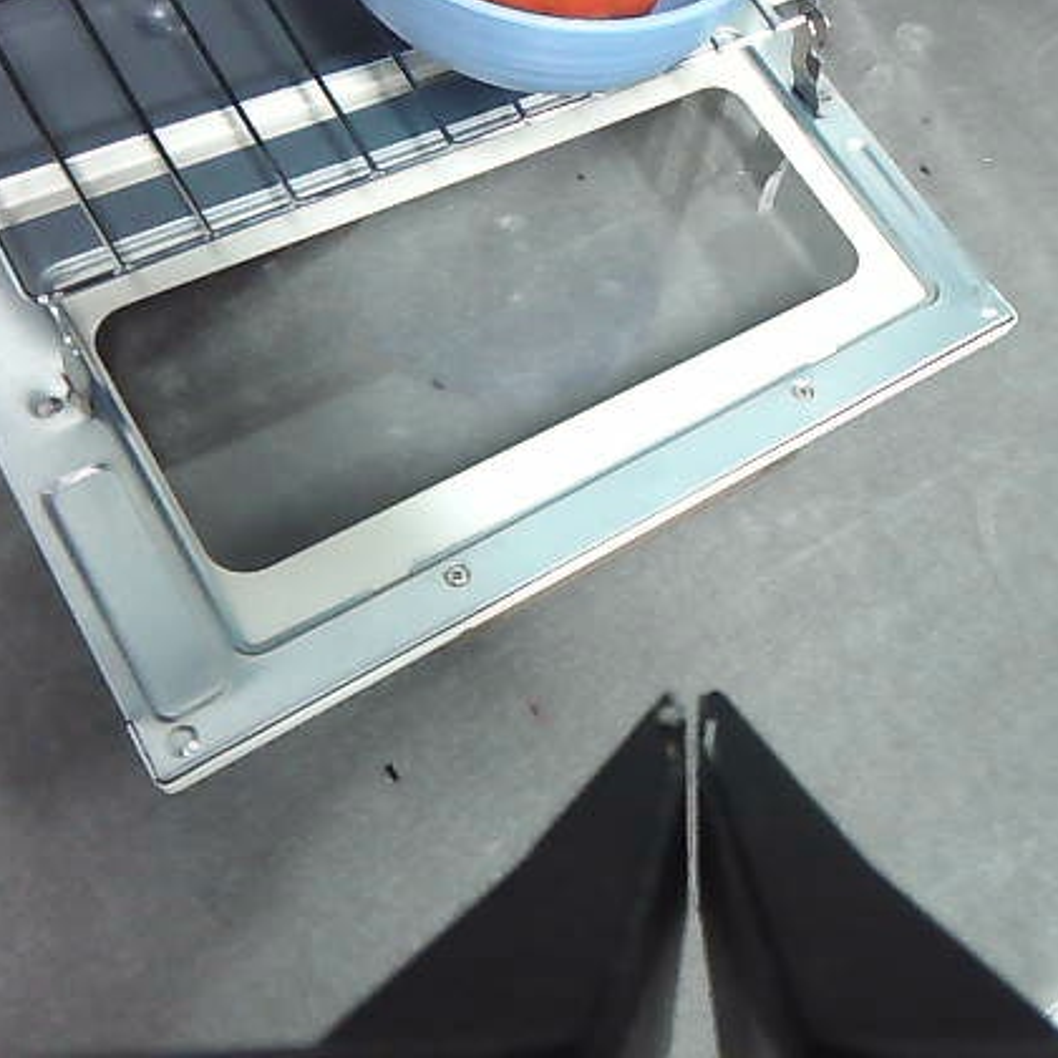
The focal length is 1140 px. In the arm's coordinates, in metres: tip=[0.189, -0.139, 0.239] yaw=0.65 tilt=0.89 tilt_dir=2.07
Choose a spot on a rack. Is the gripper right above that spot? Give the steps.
Rack: pixel (69, 28)
Spot straight below the gripper: (552, 958)
Gap right in the picture ≈ -0.166 m
Gap up in the picture ≈ 0.251 m
Picture right, in the arm's axes = (cos(yaw), sin(yaw)) = (cos(0.65), sin(0.65)) = (0.796, 0.605)
Picture up, in the arm's axes = (-sin(yaw), cos(yaw)) = (-0.605, 0.796)
Move = gap right × picture right + gap up × picture up = -0.166 × (0.796, 0.605) + 0.251 × (-0.605, 0.796) = (-0.284, 0.099) m
New position = tip + move = (0.189, -0.139) + (-0.284, 0.099) = (-0.095, -0.040) m
Length of the move = √((-0.284)² + 0.099²) = 0.301 m
Lined up (within 0.02 m)? 0.301 ≥ 0.02, so no
